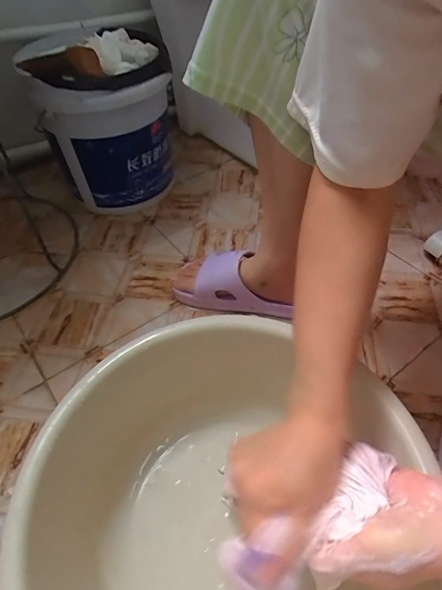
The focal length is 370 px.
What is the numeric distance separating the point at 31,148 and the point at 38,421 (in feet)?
2.199

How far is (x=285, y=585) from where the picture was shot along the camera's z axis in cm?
25.8

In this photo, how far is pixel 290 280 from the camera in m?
0.531

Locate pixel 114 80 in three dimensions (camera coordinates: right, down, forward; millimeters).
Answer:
(-166, -335, 583)

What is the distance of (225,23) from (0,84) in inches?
18.72

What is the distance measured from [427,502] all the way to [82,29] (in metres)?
0.964

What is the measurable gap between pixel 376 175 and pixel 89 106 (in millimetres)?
486

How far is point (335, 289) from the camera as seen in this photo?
0.314m

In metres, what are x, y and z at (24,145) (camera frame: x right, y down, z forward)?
(-0.459, -0.350, 0.870)

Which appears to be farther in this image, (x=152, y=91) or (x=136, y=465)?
(x=152, y=91)

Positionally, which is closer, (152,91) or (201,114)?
(152,91)

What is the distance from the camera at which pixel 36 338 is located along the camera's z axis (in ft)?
1.906

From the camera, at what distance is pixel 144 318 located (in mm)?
604

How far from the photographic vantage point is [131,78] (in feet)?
1.931

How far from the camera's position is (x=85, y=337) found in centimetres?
57.6

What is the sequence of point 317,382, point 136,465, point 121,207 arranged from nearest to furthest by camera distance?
point 317,382, point 136,465, point 121,207

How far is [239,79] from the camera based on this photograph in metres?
0.366

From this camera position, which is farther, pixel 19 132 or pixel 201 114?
pixel 201 114

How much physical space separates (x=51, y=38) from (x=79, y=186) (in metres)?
0.266

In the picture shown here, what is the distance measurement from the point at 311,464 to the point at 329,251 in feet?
0.560

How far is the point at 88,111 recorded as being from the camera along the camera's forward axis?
1.961 ft

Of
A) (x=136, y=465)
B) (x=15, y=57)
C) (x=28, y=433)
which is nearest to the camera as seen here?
(x=136, y=465)

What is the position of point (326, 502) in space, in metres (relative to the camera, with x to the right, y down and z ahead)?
(0.077, 0.152, 0.273)
